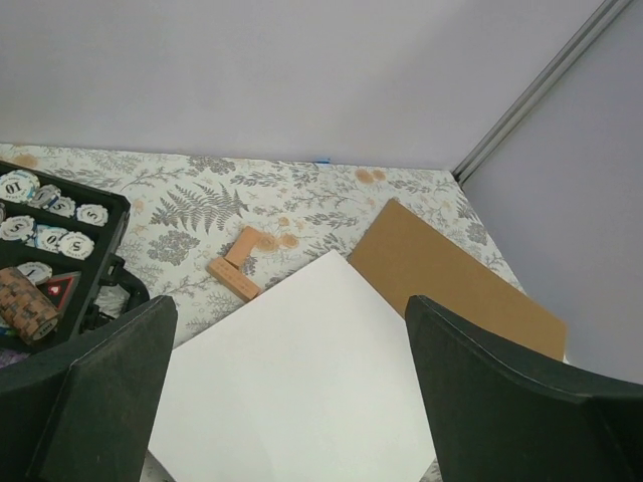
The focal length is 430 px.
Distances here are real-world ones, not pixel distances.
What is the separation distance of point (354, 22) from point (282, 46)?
0.11 metres

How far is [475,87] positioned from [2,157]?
78.0 centimetres

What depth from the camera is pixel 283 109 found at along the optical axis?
0.70 m

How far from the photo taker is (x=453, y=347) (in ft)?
0.35

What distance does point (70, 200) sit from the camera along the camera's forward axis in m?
0.52

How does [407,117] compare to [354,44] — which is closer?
[354,44]

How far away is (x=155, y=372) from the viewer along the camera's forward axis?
0.12m

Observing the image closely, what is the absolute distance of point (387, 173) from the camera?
0.90 meters

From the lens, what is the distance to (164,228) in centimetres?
60.1

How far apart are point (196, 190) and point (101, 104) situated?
17.6 cm

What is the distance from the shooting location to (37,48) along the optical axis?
1.599ft

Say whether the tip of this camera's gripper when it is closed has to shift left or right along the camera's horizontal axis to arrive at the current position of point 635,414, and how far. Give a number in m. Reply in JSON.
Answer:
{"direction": "right", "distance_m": 0.046}

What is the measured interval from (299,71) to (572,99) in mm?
528

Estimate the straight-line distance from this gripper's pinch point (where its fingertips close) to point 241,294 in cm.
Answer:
44.4

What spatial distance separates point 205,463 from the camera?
1.460 ft

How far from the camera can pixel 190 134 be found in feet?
2.21

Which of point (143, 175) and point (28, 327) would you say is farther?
point (143, 175)

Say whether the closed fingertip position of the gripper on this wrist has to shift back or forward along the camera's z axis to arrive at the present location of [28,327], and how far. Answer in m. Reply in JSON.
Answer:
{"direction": "forward", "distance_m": 0.232}

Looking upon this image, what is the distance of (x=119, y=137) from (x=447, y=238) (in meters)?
0.61

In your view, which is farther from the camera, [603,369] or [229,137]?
[603,369]

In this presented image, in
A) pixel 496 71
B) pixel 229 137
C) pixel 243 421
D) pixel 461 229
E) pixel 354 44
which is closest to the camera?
pixel 243 421

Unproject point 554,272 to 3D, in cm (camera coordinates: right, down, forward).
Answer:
(45.6, 6.2, 86.7)

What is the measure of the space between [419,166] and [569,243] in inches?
13.03

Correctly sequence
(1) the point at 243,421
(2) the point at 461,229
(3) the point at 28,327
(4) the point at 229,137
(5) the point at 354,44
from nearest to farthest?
1. (3) the point at 28,327
2. (1) the point at 243,421
3. (5) the point at 354,44
4. (4) the point at 229,137
5. (2) the point at 461,229

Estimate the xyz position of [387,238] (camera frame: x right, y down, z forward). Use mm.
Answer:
(115, -4, 772)

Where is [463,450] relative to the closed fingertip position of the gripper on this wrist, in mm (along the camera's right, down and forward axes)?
(43, 28, -48)

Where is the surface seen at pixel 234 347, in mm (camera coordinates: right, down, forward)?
(-109, 134, 535)
